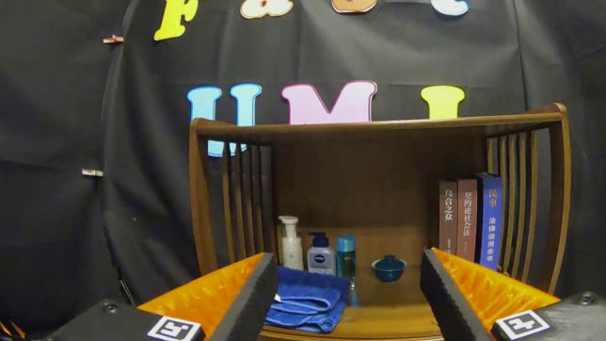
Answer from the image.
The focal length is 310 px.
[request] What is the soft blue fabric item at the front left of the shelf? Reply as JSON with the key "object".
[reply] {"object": "towel"}
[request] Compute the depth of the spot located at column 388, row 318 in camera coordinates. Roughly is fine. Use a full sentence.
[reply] The range from the camera to the spot located at column 388, row 318 is 2 ft.
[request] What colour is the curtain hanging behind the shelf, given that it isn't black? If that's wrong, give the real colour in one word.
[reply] Black
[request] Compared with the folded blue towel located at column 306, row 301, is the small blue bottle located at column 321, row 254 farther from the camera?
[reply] yes
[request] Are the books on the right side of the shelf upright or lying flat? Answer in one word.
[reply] Upright
